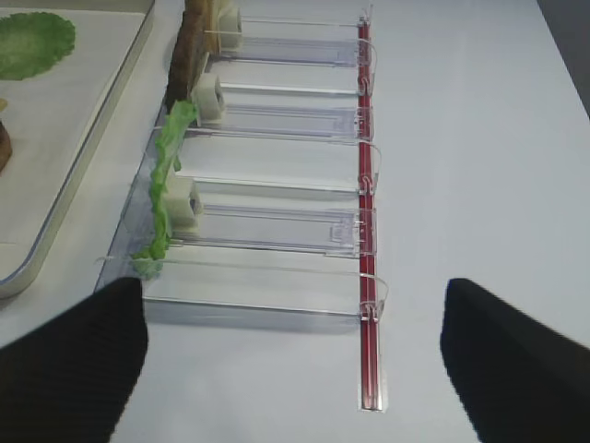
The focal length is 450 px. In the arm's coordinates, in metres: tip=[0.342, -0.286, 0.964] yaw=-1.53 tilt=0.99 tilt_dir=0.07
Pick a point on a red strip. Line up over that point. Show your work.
Red strip: pixel (367, 184)
Going straight down, the gripper lands at: (306, 418)
Gap right in the picture ~ 0.050 m
Gap up in the picture ~ 0.173 m
Picture right, in the arm's axes = (cos(yaw), sin(yaw)) = (cos(-1.53), sin(-1.53)) = (0.041, -0.999)
Picture up, in the arm's axes = (-sin(yaw), cos(yaw)) = (0.999, 0.041)
Move = gap right * picture right + gap up * picture up = 0.050 * (0.041, -0.999) + 0.173 * (0.999, 0.041) = (0.175, -0.043) m
Target = tip + move = (0.342, -0.286) + (0.175, -0.043) = (0.517, -0.329) m
Length of the move = sqrt(0.175**2 + (-0.043)**2) = 0.180 m
Lined up already (within 0.02 m)? 0.180 >= 0.02, so no
